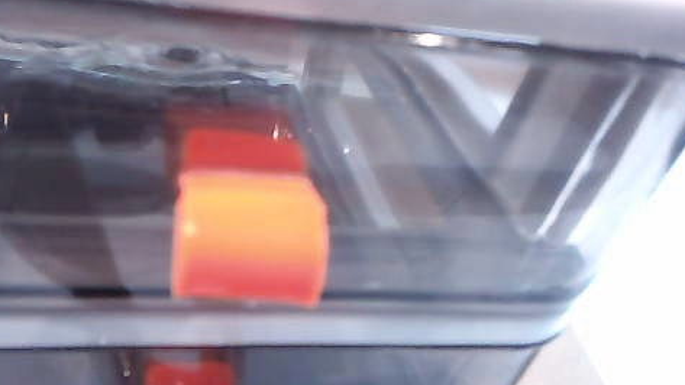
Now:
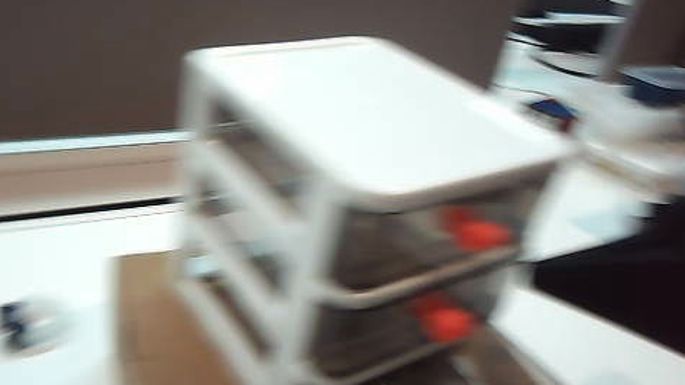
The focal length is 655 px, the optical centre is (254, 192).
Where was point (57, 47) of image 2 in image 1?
out of view
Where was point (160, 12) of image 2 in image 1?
out of view
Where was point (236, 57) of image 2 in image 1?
out of view
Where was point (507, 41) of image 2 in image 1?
out of view
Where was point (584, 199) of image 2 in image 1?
out of view
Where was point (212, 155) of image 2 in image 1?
out of view
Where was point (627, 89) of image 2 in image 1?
out of view
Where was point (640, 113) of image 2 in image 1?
out of view
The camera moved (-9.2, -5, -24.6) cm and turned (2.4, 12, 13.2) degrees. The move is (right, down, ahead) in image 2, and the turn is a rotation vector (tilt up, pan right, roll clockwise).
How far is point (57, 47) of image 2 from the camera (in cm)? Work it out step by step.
In image 1: out of view, so can't triangulate
Estimated depth ≈ 68.4 cm
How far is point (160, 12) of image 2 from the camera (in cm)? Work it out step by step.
In image 1: out of view, so can't triangulate
Estimated depth ≈ 70.0 cm
